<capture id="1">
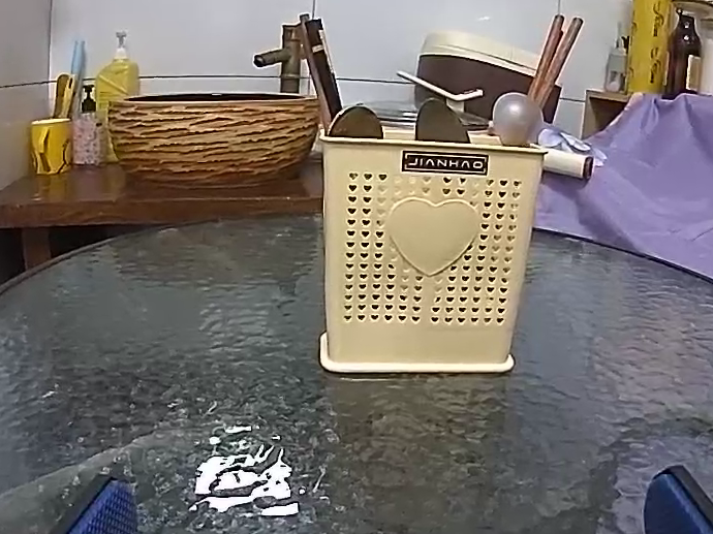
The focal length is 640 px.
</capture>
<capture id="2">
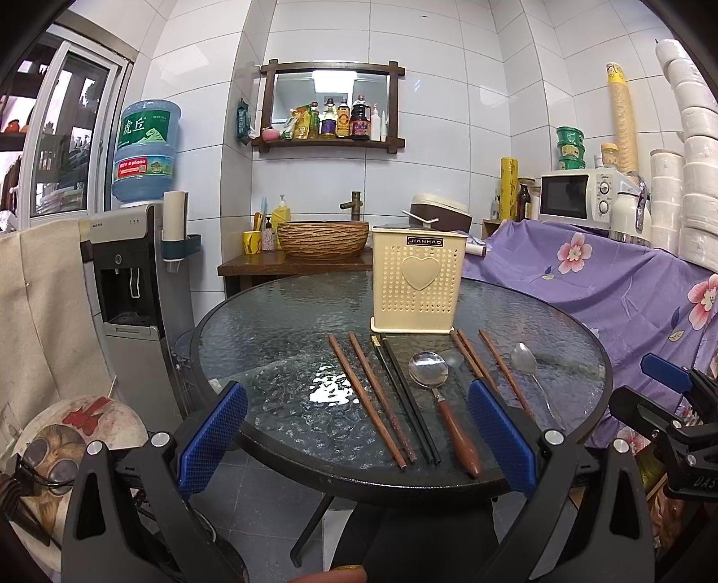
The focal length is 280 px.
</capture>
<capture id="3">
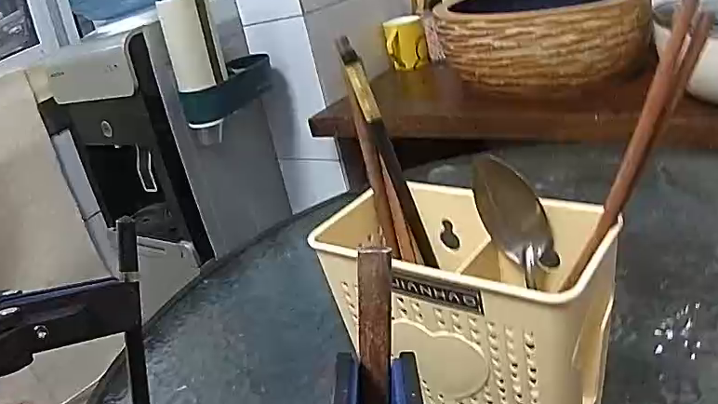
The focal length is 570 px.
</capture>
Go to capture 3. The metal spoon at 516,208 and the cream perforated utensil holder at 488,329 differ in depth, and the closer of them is the cream perforated utensil holder.
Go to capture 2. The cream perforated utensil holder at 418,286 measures 5.3 inches across.
